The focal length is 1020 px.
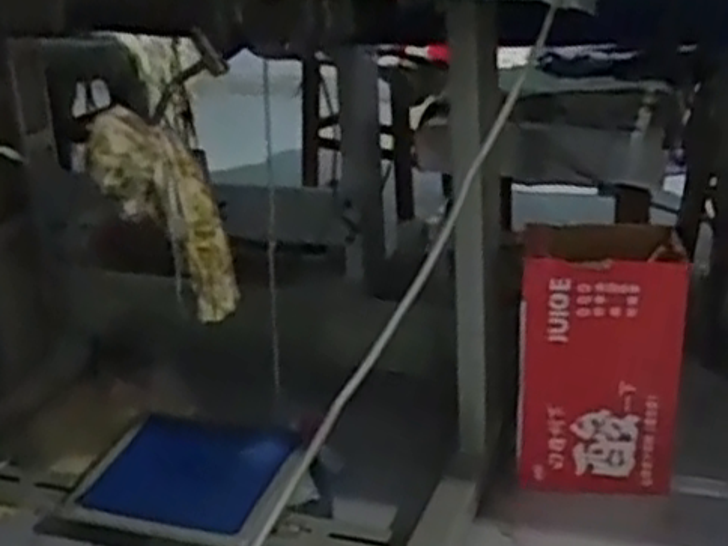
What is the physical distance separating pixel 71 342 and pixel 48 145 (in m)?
0.902

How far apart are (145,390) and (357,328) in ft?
1.416

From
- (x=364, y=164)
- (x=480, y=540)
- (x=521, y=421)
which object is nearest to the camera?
(x=480, y=540)

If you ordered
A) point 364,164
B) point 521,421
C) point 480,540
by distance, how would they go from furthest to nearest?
point 364,164, point 521,421, point 480,540

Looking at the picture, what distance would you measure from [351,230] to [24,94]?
2.465 ft

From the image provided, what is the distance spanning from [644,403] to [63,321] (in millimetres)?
963

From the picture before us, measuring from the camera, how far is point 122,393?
1776 millimetres

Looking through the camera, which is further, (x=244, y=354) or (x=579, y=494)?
(x=244, y=354)

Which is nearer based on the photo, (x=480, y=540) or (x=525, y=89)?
(x=480, y=540)

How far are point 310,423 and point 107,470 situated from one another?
11.70 inches

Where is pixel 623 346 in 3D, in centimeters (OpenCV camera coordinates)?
(37.2, 10.6, 144.2)

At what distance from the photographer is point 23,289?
69.07 inches

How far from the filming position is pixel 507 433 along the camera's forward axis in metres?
1.586

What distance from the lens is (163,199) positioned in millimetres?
1190

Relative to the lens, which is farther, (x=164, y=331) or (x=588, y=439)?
(x=164, y=331)

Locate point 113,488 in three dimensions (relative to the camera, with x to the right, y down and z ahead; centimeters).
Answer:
(-33.7, 29.2, 142.9)

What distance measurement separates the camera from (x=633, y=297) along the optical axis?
1412 millimetres

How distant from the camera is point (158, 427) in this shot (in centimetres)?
151.1

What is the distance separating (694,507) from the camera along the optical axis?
1.446 metres

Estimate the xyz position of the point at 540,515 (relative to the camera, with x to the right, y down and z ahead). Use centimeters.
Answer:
(24.9, 34.3, 142.9)

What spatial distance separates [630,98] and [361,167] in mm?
722

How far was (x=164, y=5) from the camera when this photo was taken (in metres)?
1.244

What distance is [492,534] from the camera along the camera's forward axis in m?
1.335
